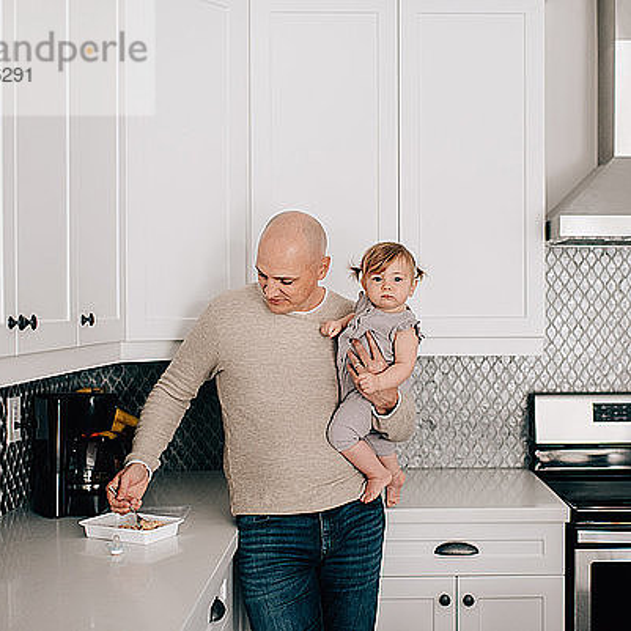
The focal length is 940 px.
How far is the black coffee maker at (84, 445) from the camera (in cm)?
227.1
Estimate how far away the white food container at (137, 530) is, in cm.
209.4
